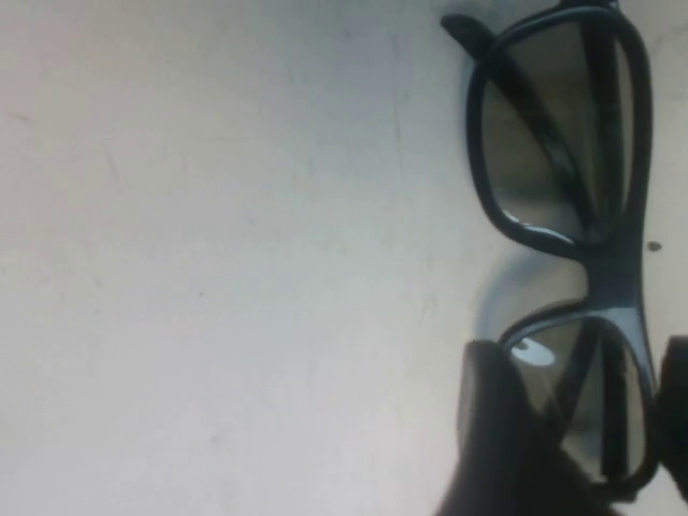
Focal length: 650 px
Input: the depth at the surface at (331, 138) in cm? Format: JSON
Output: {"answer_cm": 20.0}
Input: Distance of the surface at (317, 147) relative to the surface at (139, 304) in cm? Format: JSON
Output: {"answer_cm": 7.6}
Input: I need to know: is the surface at (424, 214) over 10 centimetres from the camera? Format: JSON
Output: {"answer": true}
Input: If I'm looking through this camera, how far away is the surface at (496, 22) in cm? Format: JSON
Output: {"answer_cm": 19.0}
Input: In this picture, how far from the camera is the surface at (116, 244) in cm? Format: JSON
Output: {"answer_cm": 20.3}
Input: How far into the scene is the surface at (378, 182), counting from the camera in cm? Format: JSON
Output: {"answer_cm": 20.3}
